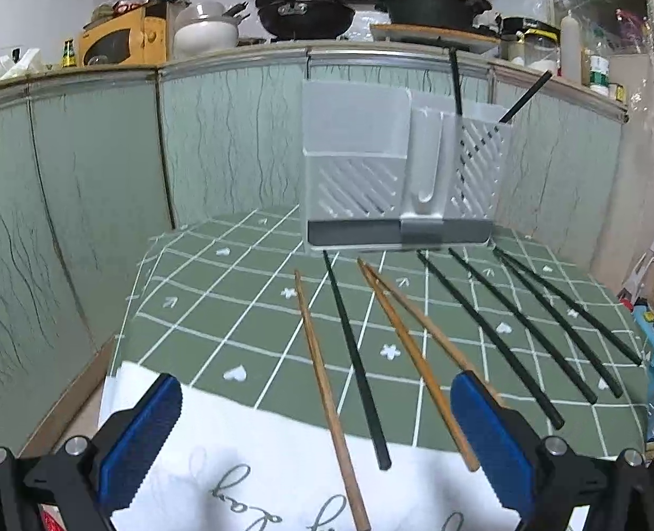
Prompt: The surface at (397, 91) nearer to the lens than the surface at (491, 457)?
Response: no

Prompt: Is the distance from the camera to the surface at (280, 293) smaller than the distance from the camera to the surface at (448, 86)?
Response: yes

Prompt: How far does the camera sit from the surface at (232, 39)?
Response: 0.741m

Prompt: Figure out whether the surface at (410, 289) or the surface at (584, 241) is nearer the camera.
Response: the surface at (410, 289)

Prompt: How far are the surface at (491, 457) and the surface at (584, 241) from each other?
Response: 0.996m

Prompt: Find the real distance, not the image one, between the surface at (397, 91) and the surface at (232, 39).
Response: 0.730m

